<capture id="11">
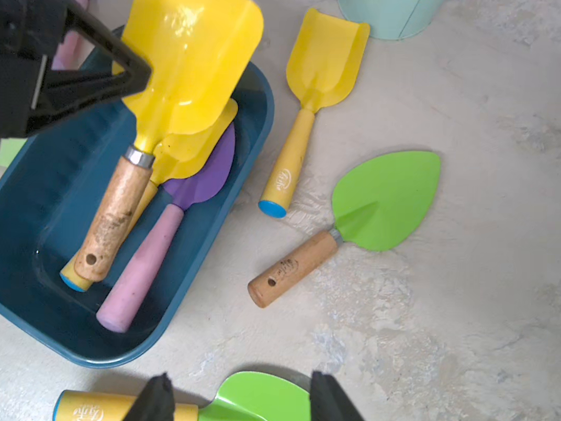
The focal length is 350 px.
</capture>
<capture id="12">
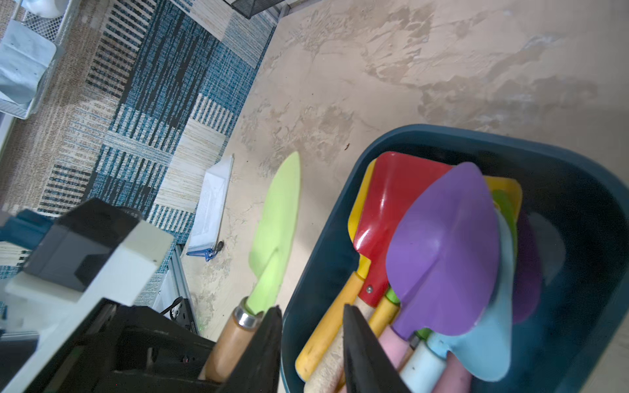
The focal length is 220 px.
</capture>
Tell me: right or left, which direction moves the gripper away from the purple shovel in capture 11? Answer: Right.
